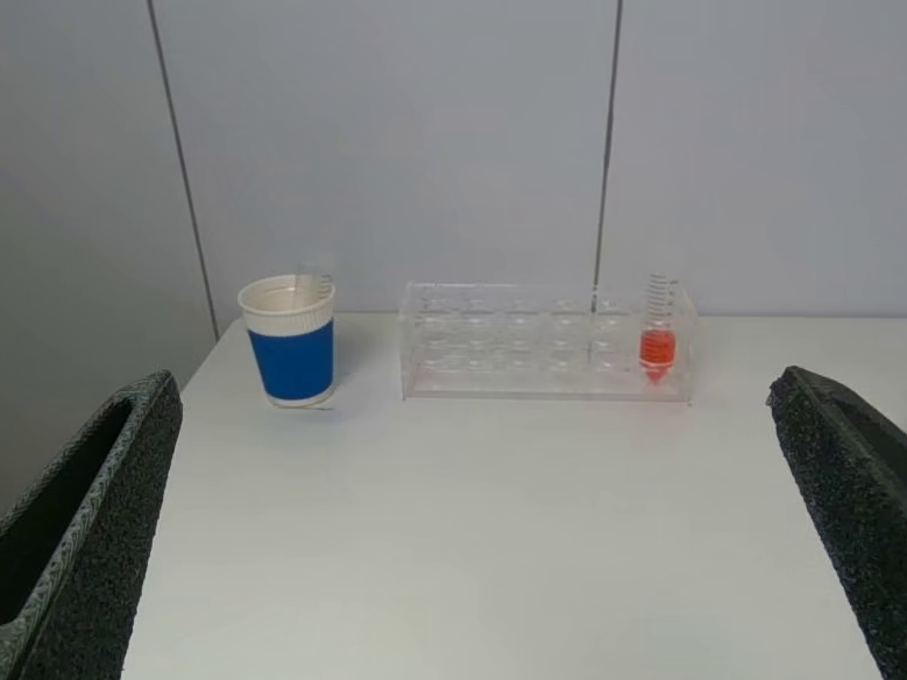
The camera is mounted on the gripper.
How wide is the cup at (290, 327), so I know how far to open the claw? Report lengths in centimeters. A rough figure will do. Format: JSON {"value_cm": 6}
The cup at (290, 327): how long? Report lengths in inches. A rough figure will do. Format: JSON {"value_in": 4}
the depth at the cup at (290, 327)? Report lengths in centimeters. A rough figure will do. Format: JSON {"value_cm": 58}
